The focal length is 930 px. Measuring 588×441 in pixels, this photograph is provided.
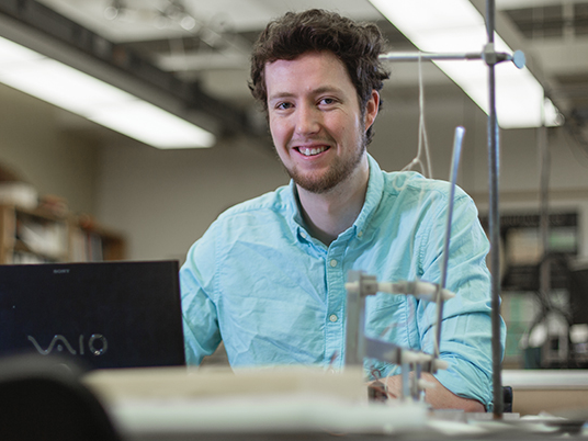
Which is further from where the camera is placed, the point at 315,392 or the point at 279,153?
the point at 279,153

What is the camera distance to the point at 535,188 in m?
7.44

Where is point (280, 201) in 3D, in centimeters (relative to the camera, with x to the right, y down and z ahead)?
(-3, -4, 184)

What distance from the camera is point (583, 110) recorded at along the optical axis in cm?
496

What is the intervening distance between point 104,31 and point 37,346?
5.13 meters

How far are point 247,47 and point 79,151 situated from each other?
2.55 metres

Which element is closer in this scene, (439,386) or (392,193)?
(439,386)

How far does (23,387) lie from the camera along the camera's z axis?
20.8 inches

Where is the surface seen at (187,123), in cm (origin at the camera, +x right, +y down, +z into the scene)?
(-71, -64, 611)

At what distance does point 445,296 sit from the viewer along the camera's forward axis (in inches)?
42.1

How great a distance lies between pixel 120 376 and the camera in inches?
23.5

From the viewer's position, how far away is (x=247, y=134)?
7109 millimetres

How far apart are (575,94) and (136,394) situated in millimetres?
3589

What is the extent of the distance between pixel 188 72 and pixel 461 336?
5882 mm

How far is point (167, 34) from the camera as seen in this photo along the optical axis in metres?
6.20

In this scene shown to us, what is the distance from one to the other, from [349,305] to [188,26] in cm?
436

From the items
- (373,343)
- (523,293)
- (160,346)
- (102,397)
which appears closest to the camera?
(102,397)

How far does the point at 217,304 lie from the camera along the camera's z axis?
178 cm

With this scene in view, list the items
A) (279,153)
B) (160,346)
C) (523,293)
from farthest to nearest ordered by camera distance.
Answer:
(523,293)
(279,153)
(160,346)

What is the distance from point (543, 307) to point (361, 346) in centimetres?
296

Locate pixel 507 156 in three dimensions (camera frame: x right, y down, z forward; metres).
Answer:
(1.71, -0.52, 7.52)

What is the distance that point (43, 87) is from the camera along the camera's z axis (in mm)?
4924

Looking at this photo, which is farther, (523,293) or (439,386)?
(523,293)
